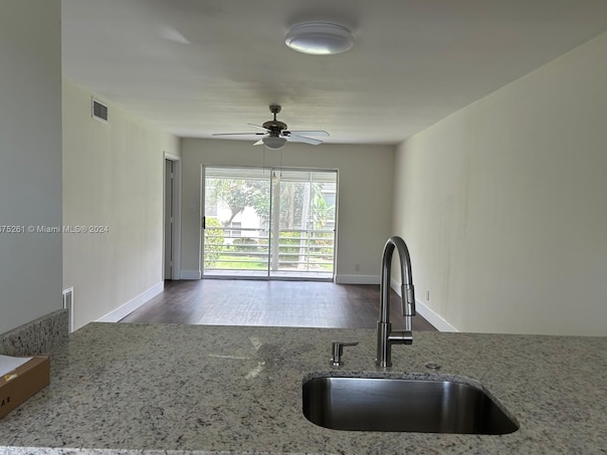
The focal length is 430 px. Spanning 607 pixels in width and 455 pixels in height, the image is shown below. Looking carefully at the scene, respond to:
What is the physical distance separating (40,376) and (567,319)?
8.64ft

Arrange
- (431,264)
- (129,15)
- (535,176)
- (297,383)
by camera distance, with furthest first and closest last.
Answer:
(431,264), (535,176), (129,15), (297,383)

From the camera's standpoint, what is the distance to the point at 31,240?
4.15 ft

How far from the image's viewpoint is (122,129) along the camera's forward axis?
4740 mm

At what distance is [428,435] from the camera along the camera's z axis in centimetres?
87

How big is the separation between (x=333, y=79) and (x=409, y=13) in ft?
4.02

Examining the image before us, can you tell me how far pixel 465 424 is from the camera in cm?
116

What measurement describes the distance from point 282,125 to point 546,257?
2599mm

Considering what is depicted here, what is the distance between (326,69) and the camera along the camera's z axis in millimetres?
3047

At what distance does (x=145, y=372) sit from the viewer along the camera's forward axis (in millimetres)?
1126

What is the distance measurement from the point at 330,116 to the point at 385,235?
323 cm

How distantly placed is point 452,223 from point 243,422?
157 inches

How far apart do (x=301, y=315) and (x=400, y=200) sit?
268 centimetres

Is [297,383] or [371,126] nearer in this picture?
[297,383]

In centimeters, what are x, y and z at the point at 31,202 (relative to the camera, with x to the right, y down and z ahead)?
(-80, -7, 125)

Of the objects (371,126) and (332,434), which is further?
(371,126)

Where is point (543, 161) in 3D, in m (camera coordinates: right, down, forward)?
(1.57, -0.43, 2.81)

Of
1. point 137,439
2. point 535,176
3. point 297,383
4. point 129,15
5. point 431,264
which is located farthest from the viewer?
point 431,264

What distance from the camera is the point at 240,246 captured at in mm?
7497

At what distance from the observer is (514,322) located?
10.3 ft

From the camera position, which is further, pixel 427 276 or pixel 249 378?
pixel 427 276

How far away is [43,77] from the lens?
1301mm

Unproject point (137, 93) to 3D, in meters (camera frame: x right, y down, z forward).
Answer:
(-1.54, -1.24, 3.97)
